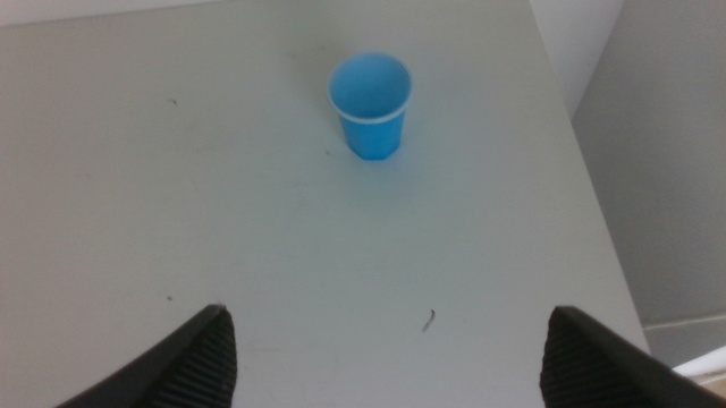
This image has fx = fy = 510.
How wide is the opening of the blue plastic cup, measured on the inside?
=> 2.5 inches
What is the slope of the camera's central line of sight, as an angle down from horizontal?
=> 62°
